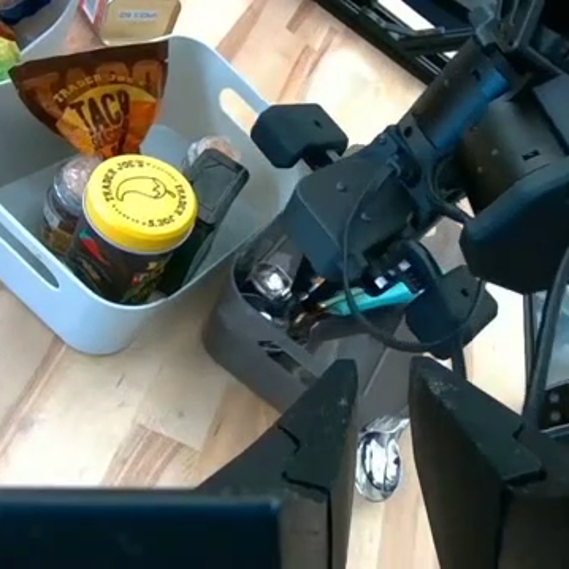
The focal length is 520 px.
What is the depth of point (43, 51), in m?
0.314
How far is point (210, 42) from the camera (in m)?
0.484
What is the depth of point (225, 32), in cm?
50.4
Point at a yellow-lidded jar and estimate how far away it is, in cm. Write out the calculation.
Pixel: (137, 221)
Edges: (85, 215), (181, 243)
Span in pixels = sqrt((181 - 85)^2 + (243 - 215)^2) = 100 px
Physical span ≈ 4.2 cm
Distance = focal length * physical span / span in pixels = 520 * 4.2 / 100 = 21.8 cm
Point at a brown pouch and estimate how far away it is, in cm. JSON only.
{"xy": [91, 92], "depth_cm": 25.5}
